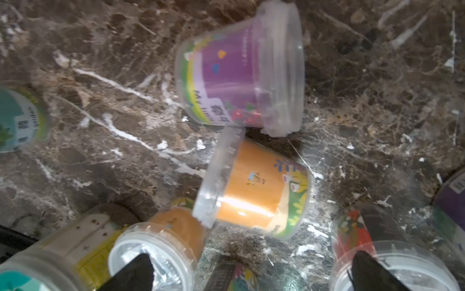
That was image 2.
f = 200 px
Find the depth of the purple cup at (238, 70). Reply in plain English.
It's about 10.5 cm away.

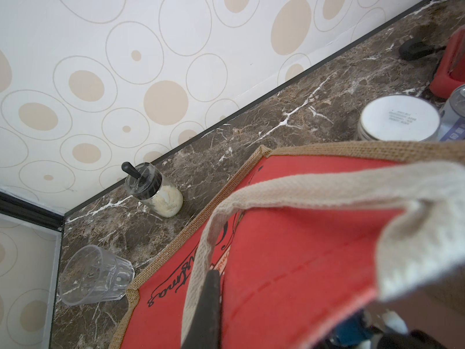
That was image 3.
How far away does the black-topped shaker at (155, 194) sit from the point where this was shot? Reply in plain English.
Roughly 34.5 cm from the viewpoint.

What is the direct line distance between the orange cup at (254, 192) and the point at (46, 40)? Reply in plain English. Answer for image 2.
~23.4 cm

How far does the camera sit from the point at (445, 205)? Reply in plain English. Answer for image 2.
13.3 cm, roughly.

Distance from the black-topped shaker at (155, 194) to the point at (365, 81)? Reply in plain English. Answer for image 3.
It comes to 50.1 cm.

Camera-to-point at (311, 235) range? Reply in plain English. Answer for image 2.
18.5 cm, roughly.

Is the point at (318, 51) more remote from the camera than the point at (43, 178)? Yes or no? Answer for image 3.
yes

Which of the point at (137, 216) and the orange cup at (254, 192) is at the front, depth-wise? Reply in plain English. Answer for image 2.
The orange cup at (254, 192) is closer to the camera.

